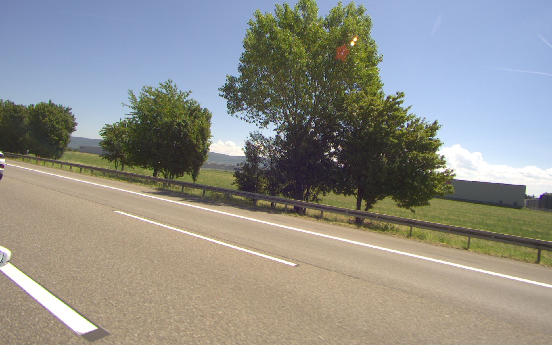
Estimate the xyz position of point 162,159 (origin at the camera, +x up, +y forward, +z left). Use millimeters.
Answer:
(1852, 26544, 10699)

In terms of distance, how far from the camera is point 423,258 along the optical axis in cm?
801

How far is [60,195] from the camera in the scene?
34.6 feet

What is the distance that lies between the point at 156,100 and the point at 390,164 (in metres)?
22.5

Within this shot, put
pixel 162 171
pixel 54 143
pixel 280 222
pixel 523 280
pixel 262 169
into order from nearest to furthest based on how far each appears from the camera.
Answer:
pixel 523 280 < pixel 280 222 < pixel 262 169 < pixel 162 171 < pixel 54 143

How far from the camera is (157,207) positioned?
10.6 m

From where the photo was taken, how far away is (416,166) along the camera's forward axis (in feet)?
53.1

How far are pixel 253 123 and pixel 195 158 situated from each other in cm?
835

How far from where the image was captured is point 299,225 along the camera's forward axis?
1084 centimetres

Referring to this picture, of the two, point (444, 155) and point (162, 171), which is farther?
point (162, 171)

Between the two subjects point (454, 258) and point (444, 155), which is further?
point (444, 155)

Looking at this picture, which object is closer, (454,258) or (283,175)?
(454,258)

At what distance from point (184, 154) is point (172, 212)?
667 inches

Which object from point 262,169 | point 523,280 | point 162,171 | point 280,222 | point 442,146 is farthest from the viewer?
point 162,171

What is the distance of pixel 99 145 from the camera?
3437 cm

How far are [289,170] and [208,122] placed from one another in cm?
1434

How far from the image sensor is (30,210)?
7121 millimetres

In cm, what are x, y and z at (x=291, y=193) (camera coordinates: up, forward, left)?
(-83, 1827, -94)

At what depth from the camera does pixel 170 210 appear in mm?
10124

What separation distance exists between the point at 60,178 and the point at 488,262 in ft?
72.0

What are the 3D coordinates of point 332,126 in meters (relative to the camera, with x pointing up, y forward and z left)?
(3.23, 17.85, -3.48)

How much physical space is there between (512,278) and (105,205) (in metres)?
11.7

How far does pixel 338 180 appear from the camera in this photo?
17261 mm
